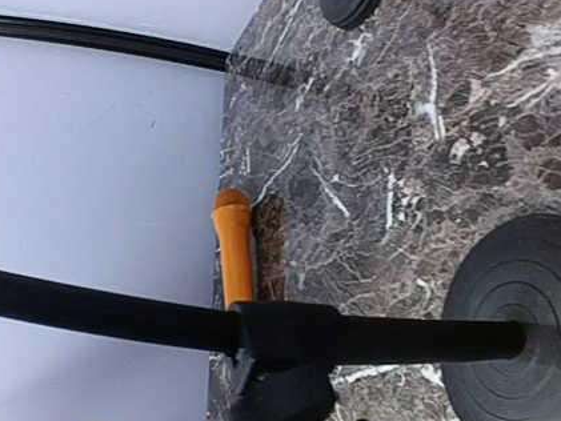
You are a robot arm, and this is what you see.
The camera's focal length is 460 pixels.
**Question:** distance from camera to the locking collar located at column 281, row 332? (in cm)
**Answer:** That's 11.6 cm.

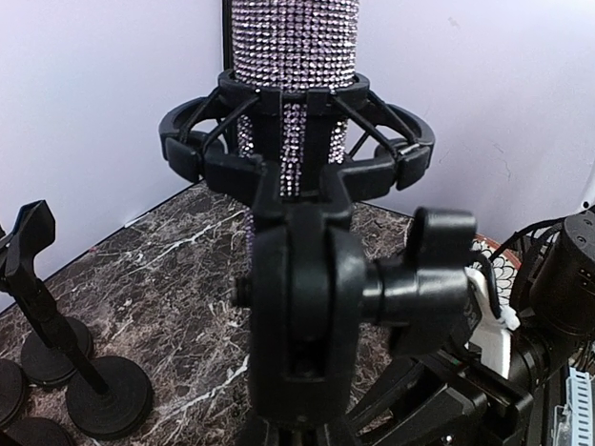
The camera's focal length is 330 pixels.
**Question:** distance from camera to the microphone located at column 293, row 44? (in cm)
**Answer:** That's 8.3 cm.

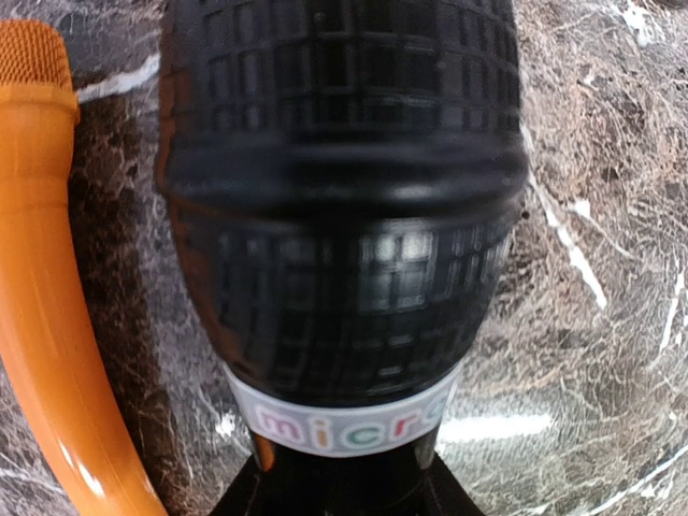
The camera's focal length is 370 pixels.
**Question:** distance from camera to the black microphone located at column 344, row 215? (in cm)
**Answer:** That's 4.3 cm.

